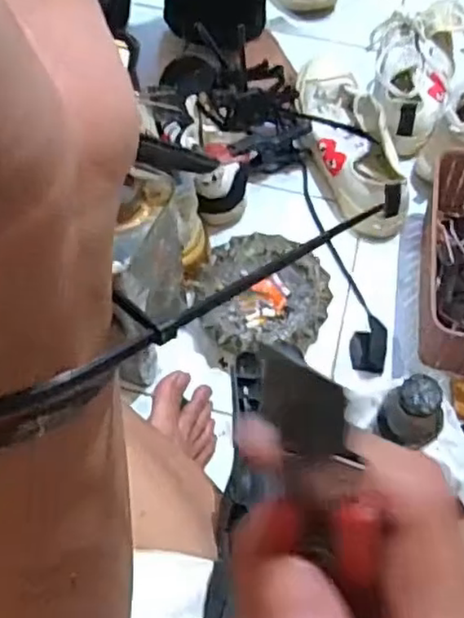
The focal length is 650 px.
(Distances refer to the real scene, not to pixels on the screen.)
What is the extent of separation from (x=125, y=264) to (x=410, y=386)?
23.5 cm

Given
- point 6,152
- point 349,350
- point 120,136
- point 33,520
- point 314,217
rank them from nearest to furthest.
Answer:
point 6,152 → point 120,136 → point 33,520 → point 349,350 → point 314,217

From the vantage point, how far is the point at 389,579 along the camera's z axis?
0.152m

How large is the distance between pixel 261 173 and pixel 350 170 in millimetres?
115

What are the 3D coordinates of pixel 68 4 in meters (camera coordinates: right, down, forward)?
(-0.027, -0.049, 0.104)

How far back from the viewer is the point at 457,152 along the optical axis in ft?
2.338

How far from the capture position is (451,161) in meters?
0.721

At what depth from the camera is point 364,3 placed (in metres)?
0.987

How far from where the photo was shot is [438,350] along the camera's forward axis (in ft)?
2.280

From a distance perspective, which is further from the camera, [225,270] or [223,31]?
[223,31]

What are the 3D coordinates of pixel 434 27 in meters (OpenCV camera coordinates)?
(0.276, -0.384, 0.855)

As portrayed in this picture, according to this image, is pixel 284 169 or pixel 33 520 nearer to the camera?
pixel 33 520

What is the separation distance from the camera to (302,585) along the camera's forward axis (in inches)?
5.98

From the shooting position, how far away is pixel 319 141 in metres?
0.795

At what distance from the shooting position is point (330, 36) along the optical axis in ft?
3.154

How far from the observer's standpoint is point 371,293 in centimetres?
75.8

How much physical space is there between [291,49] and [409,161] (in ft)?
0.882

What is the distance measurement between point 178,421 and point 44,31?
542 millimetres

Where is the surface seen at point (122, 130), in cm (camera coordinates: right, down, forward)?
(-1.9, -3.1, 11.1)

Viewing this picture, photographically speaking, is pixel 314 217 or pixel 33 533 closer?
pixel 33 533

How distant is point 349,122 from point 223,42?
0.624ft

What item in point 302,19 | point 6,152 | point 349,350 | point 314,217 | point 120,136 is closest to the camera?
point 6,152

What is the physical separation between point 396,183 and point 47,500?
65.1 centimetres
